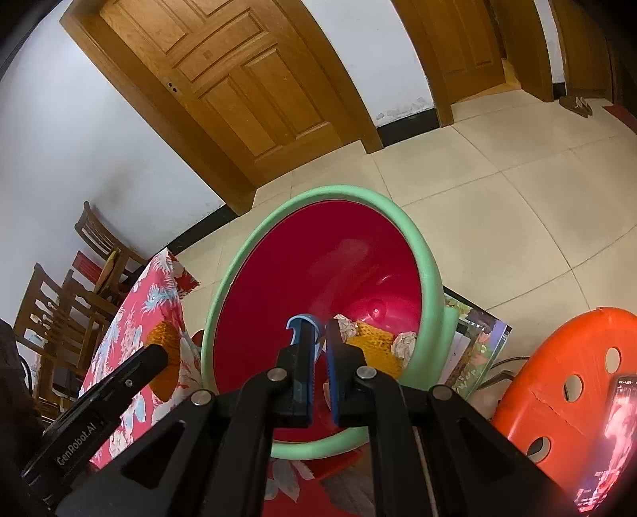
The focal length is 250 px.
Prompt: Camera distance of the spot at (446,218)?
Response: 77.6 cm

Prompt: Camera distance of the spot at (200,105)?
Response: 109.4 cm

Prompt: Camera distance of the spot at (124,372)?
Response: 10.5 cm

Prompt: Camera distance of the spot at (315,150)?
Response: 139.2 cm

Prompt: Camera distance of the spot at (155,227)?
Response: 154.3 cm

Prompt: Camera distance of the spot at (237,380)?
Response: 24.2 cm

